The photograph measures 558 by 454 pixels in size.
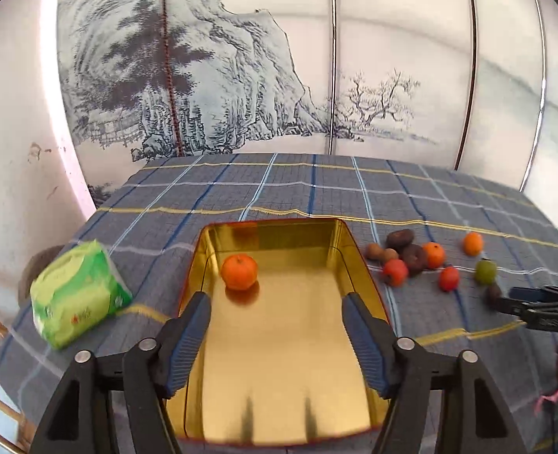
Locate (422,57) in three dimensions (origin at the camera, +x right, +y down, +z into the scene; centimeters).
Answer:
(44.6, -53.0, 50.8)

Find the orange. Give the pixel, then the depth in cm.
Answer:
(240, 272), 24.9 cm

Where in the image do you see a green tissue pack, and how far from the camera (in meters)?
(77, 294), 0.186 meters

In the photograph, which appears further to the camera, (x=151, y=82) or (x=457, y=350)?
(x=151, y=82)

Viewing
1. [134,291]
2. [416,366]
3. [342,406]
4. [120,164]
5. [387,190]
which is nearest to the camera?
[416,366]

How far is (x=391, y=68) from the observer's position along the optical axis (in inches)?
21.95

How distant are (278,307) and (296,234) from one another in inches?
3.81

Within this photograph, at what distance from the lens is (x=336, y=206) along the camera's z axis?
41.1 centimetres

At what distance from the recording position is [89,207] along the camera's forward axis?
835 mm

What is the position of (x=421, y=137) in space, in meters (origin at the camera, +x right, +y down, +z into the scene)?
(0.478, -0.301, 0.667)

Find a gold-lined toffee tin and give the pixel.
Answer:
[360, 265]

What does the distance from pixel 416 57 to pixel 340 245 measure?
26.90 inches

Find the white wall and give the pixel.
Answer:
(12, 132)

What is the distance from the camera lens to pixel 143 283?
26.3 cm

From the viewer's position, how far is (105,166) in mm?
732

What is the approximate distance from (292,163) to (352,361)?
0.469 metres

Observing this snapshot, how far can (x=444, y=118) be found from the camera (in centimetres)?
61.0

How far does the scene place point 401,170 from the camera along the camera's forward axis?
1.825 ft

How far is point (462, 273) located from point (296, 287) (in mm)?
246

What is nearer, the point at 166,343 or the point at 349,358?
the point at 166,343

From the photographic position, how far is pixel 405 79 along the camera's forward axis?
56.8 centimetres

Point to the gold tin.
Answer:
[282,343]
